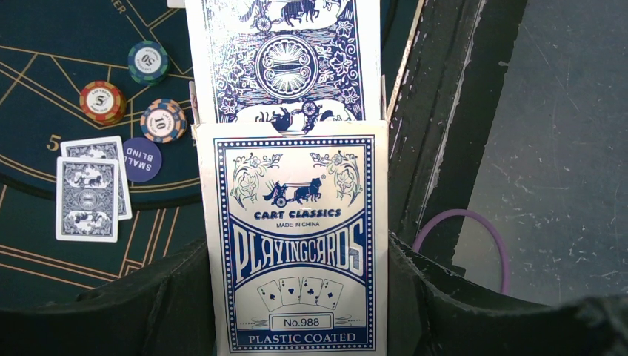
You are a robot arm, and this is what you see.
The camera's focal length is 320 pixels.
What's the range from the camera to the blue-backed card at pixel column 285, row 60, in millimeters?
108 mm
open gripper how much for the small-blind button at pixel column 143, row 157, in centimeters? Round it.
4 cm
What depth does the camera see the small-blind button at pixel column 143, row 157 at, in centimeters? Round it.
33 cm
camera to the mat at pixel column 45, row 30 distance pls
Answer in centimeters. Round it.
33 cm
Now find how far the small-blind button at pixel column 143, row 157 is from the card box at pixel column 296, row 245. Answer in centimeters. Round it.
29 cm
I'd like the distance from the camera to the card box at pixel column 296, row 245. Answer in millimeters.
110 mm
